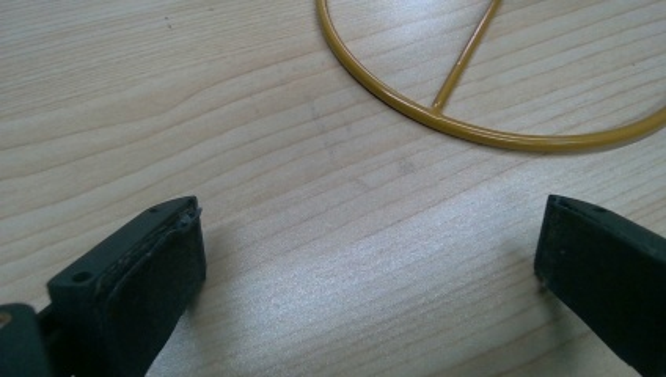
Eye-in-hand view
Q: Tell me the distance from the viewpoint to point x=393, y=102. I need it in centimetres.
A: 12.6 centimetres
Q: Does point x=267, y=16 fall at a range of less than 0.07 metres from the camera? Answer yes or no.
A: no
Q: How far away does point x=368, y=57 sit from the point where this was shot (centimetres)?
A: 13.9 centimetres
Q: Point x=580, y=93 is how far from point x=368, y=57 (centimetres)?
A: 8.3 centimetres
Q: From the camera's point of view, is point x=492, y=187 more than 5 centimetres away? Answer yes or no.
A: yes
